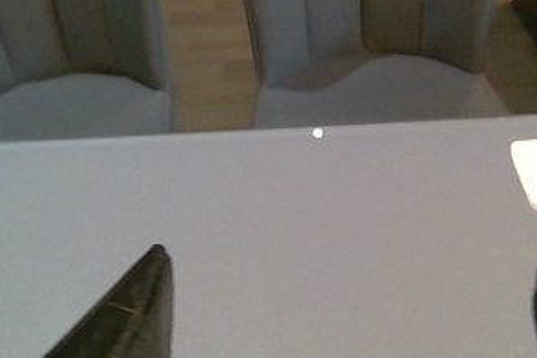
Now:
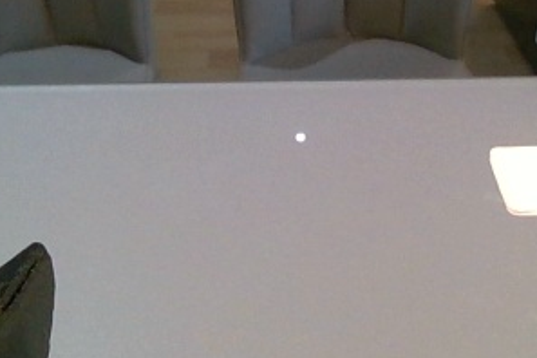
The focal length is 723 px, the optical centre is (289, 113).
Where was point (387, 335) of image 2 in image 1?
out of view
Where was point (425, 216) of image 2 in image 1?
[459, 273]
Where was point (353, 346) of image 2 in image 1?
out of view
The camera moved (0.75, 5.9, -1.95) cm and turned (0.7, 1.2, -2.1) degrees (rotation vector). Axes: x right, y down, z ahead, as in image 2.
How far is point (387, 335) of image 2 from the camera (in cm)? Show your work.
Same point in image 1: out of view, so can't triangulate
Depth ≈ 51.9 cm
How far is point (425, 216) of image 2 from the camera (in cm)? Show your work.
Same point in image 1: (459, 273)
Lens distortion: small
With the camera's turn undone = (459, 273) rotated by (-0.7, -1.2, 2.1) degrees = (437, 287)
Shift in y = 287 - 216 = 71 px
Pixels from centre = 287 - 113 = 174 px
Depth = (focal length × move down - pixels from centre × move ahead) / shift = (723 × 5.9 - 174 × (-1.95)) / 71 = (4265.7 - (-339.3)) / 71 = 4605 / 71 = 64.9 cm
